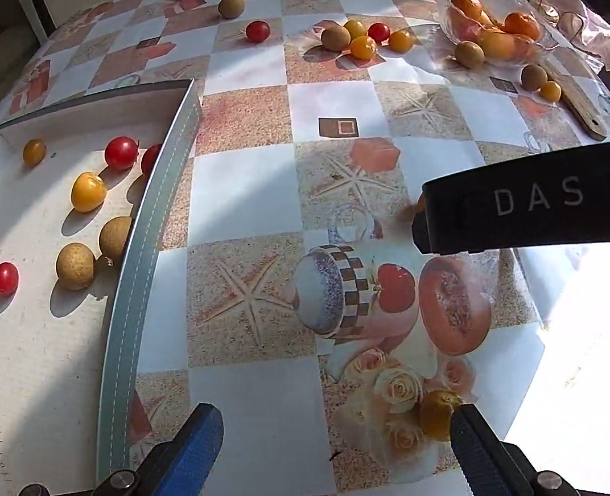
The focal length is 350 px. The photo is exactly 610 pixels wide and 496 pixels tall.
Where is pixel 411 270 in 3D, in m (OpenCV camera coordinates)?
(0.056, 0.011, 0.179)

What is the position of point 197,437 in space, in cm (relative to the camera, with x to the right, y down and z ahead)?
(-3.3, 5.5, 9.0)

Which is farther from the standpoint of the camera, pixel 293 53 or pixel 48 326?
pixel 293 53

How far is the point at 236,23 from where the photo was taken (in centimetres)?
30.7

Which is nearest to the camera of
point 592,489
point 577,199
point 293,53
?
point 577,199

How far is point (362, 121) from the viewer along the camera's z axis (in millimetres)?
230

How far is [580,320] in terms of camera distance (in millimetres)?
164

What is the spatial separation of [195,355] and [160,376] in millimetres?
22

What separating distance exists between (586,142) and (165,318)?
1.192 ft

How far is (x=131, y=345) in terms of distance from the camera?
0.150 m

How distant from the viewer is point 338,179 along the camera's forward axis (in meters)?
0.206

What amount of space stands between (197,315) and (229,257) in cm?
3.5

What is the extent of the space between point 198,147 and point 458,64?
0.239m

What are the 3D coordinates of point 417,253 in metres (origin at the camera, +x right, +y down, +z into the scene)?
(0.061, 0.002, 0.184)

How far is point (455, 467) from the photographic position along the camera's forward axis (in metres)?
0.132

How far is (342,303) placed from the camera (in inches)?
6.76

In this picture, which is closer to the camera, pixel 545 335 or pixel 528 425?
pixel 528 425

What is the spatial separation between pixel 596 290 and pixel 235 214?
0.771 feet

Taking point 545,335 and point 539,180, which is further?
point 545,335

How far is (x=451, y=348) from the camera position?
0.524 ft

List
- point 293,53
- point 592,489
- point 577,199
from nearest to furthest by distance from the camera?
point 577,199 < point 592,489 < point 293,53

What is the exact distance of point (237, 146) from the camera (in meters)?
0.221

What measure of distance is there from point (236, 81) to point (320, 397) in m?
0.235
